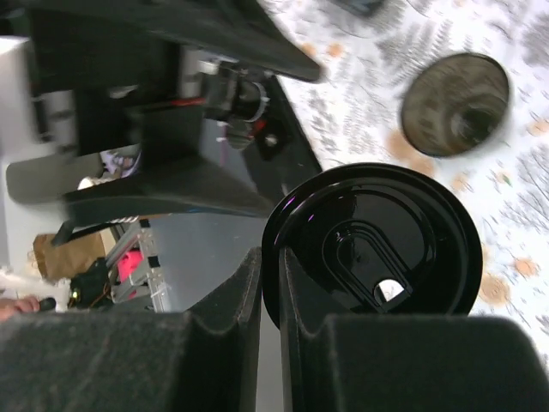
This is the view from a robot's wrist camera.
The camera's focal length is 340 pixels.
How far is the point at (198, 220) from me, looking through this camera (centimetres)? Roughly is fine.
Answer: Approx. 71 cm
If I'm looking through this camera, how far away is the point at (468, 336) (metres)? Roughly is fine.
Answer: Approx. 0.03 m
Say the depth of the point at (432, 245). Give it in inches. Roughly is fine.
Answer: Approx. 5 in
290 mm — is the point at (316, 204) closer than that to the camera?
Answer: Yes
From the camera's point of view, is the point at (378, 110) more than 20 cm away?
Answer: Yes
